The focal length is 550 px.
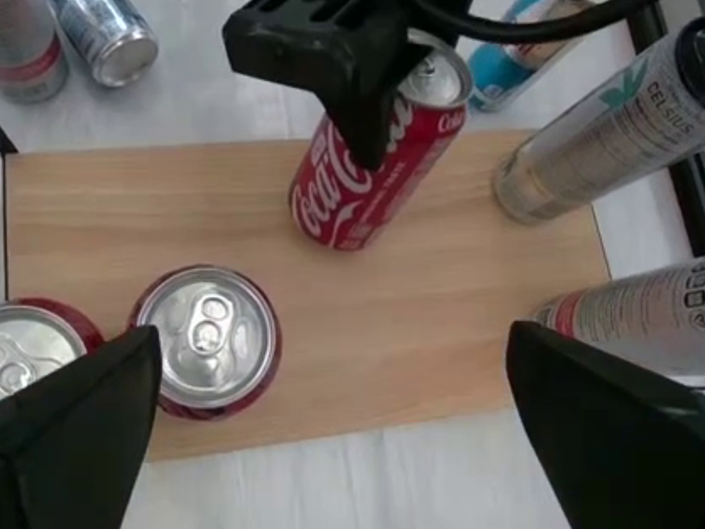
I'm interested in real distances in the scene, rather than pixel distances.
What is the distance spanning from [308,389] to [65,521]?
27.4 cm

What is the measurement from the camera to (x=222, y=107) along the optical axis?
40.9 centimetres

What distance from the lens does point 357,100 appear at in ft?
0.58

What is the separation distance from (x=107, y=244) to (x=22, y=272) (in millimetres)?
51

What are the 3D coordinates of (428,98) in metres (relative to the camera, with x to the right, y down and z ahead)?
(0.033, -0.075, 0.253)

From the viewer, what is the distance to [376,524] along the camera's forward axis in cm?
37.2

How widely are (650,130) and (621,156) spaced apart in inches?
0.92

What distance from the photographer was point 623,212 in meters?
0.49

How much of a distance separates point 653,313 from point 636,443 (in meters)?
0.23

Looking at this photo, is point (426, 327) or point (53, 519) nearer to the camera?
point (53, 519)

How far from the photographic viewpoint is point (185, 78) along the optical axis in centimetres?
40.6

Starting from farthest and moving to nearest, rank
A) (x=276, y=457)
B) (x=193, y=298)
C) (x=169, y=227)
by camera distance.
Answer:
(x=276, y=457), (x=169, y=227), (x=193, y=298)

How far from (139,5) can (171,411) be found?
13.47 inches

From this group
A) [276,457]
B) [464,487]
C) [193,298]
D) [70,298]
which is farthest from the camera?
[464,487]

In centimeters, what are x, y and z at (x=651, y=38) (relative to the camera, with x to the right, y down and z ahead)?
(26.5, -20.3, 52.6)

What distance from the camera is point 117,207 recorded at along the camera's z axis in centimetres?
32.6

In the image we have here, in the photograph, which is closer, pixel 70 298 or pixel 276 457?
pixel 70 298

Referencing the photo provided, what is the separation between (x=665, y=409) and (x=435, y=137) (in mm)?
202

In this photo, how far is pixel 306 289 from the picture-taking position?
1.148 ft

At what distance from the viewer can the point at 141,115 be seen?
1.276 feet

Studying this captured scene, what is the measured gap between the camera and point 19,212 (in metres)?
0.30

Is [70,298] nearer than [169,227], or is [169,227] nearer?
[70,298]

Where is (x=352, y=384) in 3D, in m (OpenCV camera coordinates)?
(-0.001, 0.075, 0.344)
